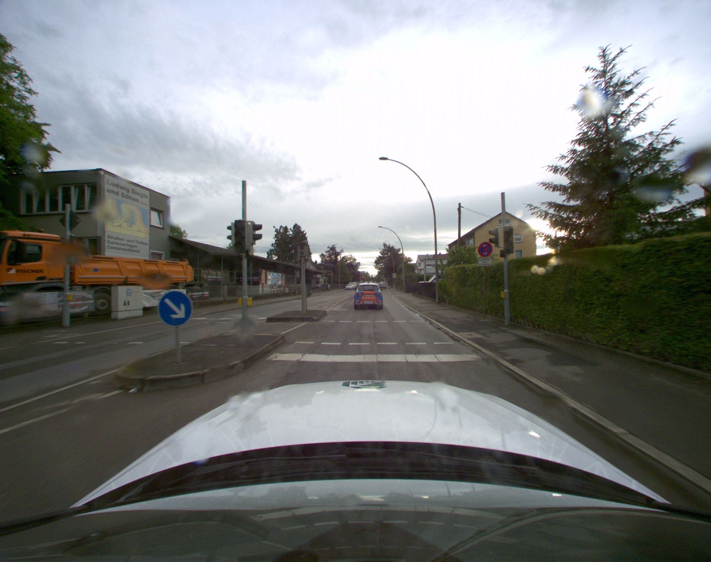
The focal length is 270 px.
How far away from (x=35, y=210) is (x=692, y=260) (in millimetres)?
27852

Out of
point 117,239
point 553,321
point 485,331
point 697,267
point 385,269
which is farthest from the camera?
point 385,269

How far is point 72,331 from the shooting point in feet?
28.8

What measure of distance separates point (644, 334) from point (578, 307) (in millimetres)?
1398

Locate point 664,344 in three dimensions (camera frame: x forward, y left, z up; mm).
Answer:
(4242, -4848, -1024)

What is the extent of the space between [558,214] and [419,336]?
725 cm

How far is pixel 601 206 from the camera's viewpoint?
8726 millimetres

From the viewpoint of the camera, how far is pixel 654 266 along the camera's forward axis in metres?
4.26

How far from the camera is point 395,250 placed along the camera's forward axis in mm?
78391

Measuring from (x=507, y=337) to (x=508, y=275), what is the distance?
9.05 ft

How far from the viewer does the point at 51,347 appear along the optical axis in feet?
22.0

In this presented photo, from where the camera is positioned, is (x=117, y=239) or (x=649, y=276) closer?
(x=649, y=276)

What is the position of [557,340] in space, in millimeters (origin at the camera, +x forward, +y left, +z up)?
(6270, -4636, -1411)

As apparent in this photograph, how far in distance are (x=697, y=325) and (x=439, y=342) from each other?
13.6ft

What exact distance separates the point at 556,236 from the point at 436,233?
8193 millimetres

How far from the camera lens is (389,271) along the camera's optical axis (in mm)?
75401

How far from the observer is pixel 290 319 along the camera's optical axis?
1066 cm

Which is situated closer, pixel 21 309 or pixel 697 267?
pixel 697 267

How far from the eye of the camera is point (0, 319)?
7849mm

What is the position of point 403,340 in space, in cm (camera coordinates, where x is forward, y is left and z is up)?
(693, -112, -158)

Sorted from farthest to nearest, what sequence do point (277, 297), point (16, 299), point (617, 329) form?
point (277, 297)
point (16, 299)
point (617, 329)

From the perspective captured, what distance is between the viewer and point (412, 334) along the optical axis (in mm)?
7842
